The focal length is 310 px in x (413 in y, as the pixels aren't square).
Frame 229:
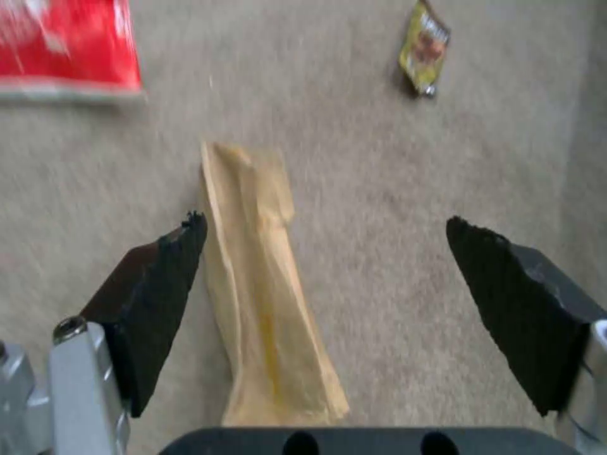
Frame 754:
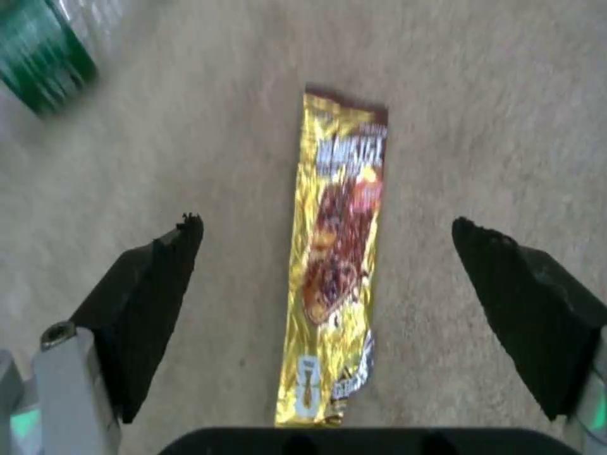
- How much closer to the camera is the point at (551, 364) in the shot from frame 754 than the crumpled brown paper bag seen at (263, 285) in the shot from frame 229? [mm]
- 131 millimeters
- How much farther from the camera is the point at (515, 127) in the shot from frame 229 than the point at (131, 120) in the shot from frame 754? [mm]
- 238 millimeters
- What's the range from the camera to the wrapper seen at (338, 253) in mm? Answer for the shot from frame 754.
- 248 millimeters
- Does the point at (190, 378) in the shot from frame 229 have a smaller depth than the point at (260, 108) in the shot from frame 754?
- yes
